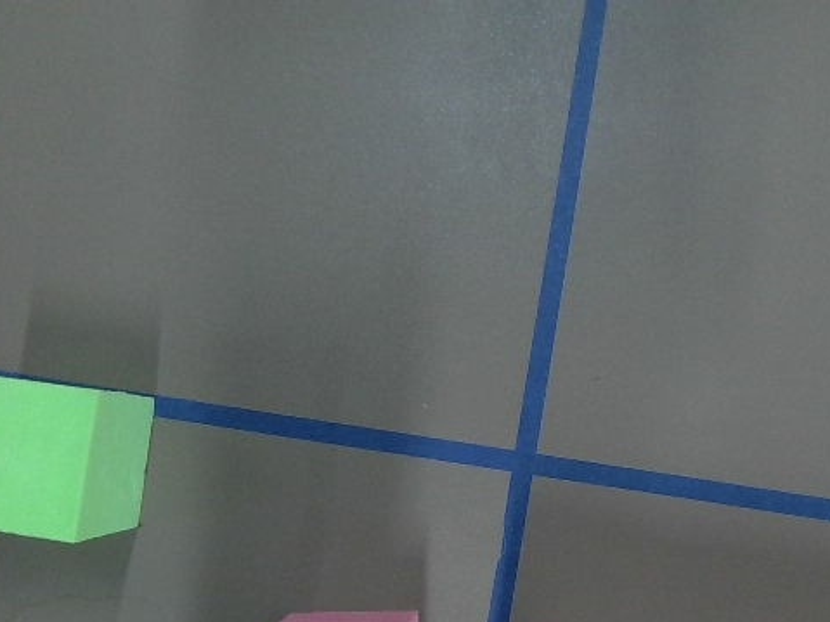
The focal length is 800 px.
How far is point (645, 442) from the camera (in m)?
0.377
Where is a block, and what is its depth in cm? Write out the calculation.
Location: (35, 458)
Opposite edges: (29, 536), (50, 384)
Size in the image = √((50 - 29)² + (536 - 384)²) = 153 px
Actual size ≈ 6.1 cm
Distance from the camera = focal length · actual size / size in the image = 800 · 6.1 / 153 = 31.9 cm
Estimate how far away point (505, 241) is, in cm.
37.9
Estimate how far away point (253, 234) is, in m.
0.379
